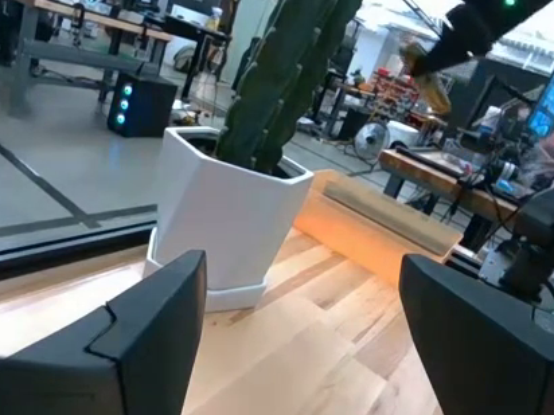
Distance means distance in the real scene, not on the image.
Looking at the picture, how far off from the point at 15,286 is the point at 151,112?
3246 millimetres

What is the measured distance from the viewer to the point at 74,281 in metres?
0.371

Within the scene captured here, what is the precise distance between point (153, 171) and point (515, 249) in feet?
8.565

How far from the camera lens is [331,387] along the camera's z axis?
14.51 inches

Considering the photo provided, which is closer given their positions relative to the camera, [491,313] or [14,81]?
[491,313]

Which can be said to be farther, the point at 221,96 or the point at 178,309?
the point at 221,96

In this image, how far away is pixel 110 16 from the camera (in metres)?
2.643

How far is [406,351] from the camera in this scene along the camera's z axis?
0.459m

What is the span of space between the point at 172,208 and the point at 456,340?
0.323m

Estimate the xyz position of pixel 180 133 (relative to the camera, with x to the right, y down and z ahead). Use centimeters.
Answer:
(-8.6, -6.6, 38.9)

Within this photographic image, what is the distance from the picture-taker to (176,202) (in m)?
0.372

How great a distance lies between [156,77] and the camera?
3.404 metres

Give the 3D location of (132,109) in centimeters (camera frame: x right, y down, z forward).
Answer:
(-109.3, -74.3, 326.5)

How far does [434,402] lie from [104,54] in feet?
11.190

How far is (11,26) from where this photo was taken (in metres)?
3.247

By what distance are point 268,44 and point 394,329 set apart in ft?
1.096

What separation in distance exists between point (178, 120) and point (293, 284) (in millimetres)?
3444

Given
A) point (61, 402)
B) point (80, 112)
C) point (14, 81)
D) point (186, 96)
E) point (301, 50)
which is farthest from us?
point (186, 96)

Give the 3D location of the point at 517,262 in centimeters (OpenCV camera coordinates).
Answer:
(37.2, 8.5, 67.7)

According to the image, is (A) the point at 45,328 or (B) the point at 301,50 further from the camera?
(B) the point at 301,50

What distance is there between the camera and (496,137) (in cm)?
216.4

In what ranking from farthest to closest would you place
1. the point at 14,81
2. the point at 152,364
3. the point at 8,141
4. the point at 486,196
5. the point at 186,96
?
the point at 186,96 > the point at 14,81 > the point at 8,141 > the point at 486,196 > the point at 152,364

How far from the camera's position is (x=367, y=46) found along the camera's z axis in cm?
488.0
